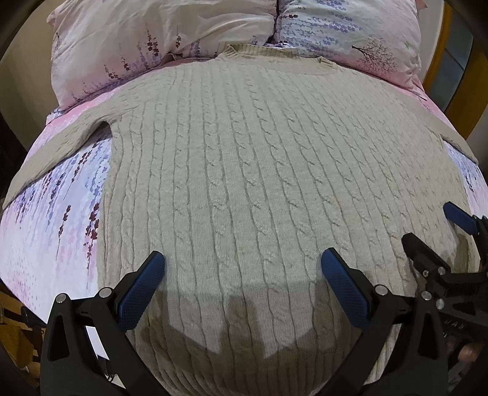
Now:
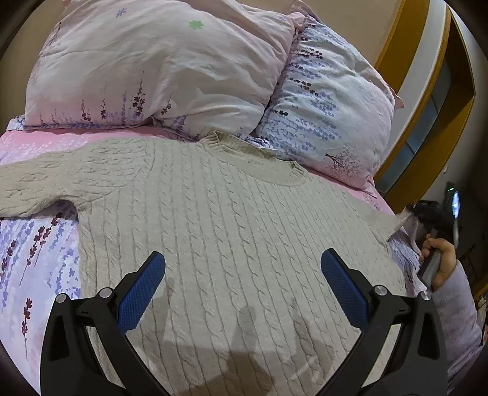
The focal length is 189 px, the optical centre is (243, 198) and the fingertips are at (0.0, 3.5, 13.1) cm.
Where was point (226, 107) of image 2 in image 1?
[232, 22]
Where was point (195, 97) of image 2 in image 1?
[200, 23]
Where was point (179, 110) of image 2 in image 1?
[190, 38]
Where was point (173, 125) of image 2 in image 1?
[191, 52]
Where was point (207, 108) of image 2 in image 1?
[215, 28]
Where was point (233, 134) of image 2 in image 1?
[248, 43]
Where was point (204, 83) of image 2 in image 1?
[203, 11]
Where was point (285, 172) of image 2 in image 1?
[313, 66]
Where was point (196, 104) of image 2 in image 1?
[202, 28]
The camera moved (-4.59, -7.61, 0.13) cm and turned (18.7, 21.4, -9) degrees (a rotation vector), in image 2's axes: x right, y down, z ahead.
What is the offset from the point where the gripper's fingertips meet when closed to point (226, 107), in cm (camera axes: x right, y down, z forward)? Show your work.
Match in image 1: (232, 22)
Lens distortion: too large to triangulate
Estimated depth ~ 28.9 cm
Right of the camera ~ -2.8 cm
Down from the camera ~ -15.3 cm
From the fingertips = (right, down, depth) - fingertips = (-2.8, -15.3, 28.9) - (0.0, 3.5, 13.1) = (-2.8, -18.8, 15.8) cm
Between the fingers? no
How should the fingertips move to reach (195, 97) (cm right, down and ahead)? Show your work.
Match in image 1: (200, 23)
Lens distortion: too large to triangulate
Estimated depth ~ 25.9 cm
Right of the camera ~ -7.5 cm
Down from the camera ~ -15.9 cm
From the fingertips = (right, down, depth) - fingertips = (-7.5, -15.9, 25.9) - (0.0, 3.5, 13.1) = (-7.5, -19.4, 12.8) cm
Between the fingers? no
